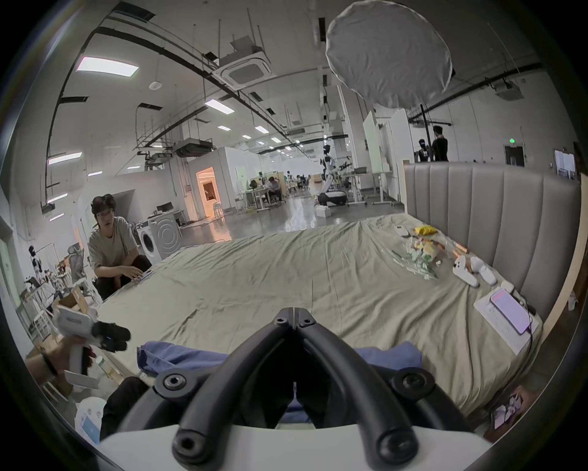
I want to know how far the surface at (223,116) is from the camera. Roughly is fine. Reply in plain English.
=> 6.1 m from the camera.
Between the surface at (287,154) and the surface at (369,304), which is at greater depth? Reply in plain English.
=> Farther: the surface at (287,154)
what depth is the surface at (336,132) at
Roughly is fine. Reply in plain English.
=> Somewhere near 6.7 m.
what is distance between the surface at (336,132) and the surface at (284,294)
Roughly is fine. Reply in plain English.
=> 8.0 m
